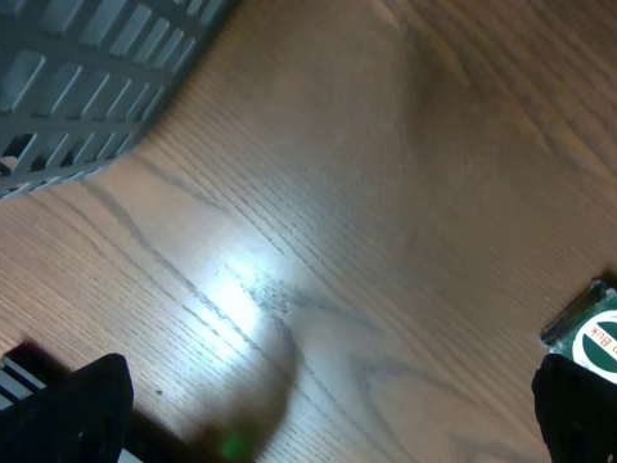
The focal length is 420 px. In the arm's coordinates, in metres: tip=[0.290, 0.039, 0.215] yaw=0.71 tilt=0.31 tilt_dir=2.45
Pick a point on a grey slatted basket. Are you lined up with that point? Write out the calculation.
Grey slatted basket: pixel (49, 76)
Spot straight below the gripper: (343, 232)
Offset right in the image ≈ -0.117 m
Offset up in the image ≈ 0.083 m
Image right, in the arm's axes = (cos(yaw), sin(yaw)) = (cos(0.71), sin(0.71)) = (0.758, 0.652)
Image up, in the arm's axes = (-sin(yaw), cos(yaw)) = (-0.652, 0.758)
Move = offset right · image right + offset up · image up = -0.117 · (0.758, 0.652) + 0.083 · (-0.652, 0.758) = (-0.143, -0.013) m
Goal = tip + move = (0.290, 0.039) + (-0.143, -0.013) = (0.147, 0.026) m
Length of the move = √((-0.143)² + (-0.013)²) = 0.144 m
Lined up (within 0.02 m)? 0.144 ≥ 0.02, so no
